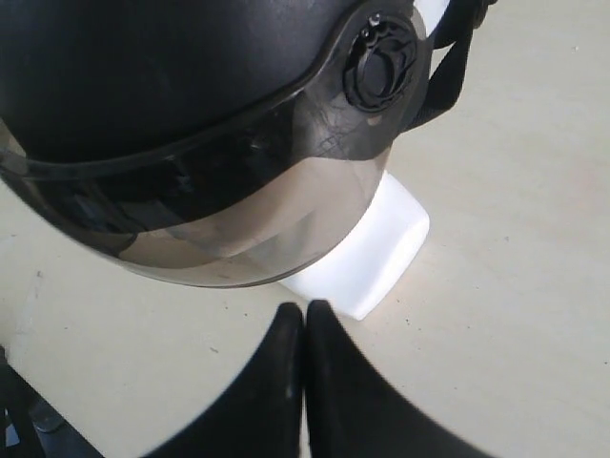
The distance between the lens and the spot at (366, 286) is 16 inches.
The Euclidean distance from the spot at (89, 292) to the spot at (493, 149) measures 18 inches.
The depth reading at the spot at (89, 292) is 20 inches.
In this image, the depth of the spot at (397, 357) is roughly 16 inches.
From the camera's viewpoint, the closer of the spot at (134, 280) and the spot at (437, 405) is the spot at (437, 405).
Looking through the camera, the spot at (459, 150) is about 20 inches away.
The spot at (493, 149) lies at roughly 19 inches from the camera.
